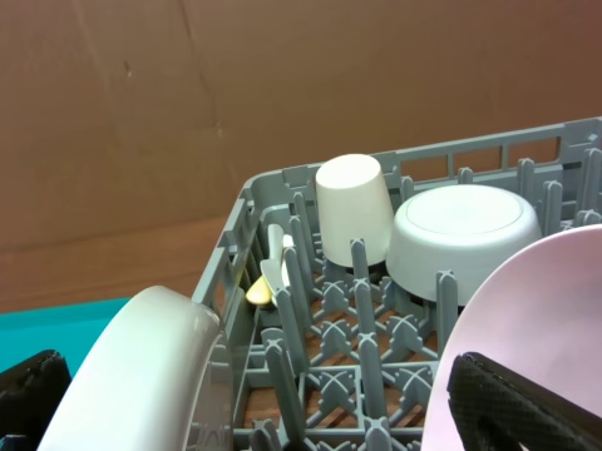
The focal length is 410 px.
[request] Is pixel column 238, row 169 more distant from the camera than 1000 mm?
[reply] no
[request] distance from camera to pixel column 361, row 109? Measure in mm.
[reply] 575 mm
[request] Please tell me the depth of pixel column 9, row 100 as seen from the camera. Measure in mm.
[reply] 566 mm
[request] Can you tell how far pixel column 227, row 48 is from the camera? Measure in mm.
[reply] 537 mm
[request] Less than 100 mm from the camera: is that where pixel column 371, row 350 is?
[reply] no
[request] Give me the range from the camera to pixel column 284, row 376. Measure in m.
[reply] 0.224 m
